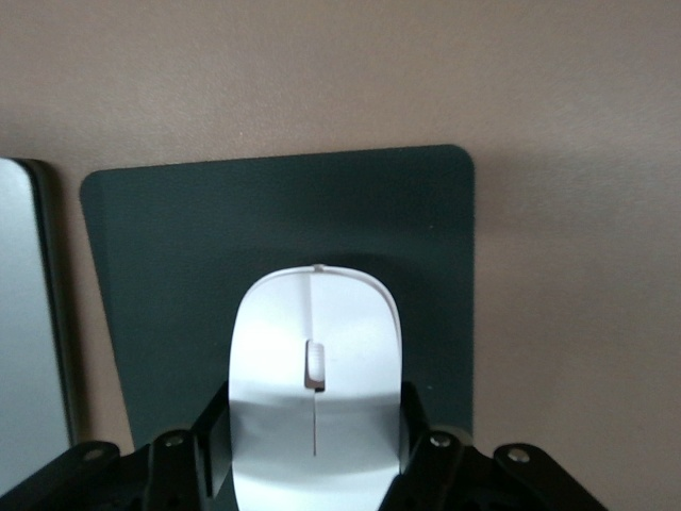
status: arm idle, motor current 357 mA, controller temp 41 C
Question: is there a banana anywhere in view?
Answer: no, there's no banana in view.

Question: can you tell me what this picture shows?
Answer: a white computer mouse sits on a dark mouse pad between black gripper fingers, with the edge of a silver and black object at the left.

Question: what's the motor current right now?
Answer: 357 mA

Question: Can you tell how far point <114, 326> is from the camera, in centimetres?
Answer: 18.4

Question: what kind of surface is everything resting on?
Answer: it's a plain tan or brownish surface, like a tabletop.

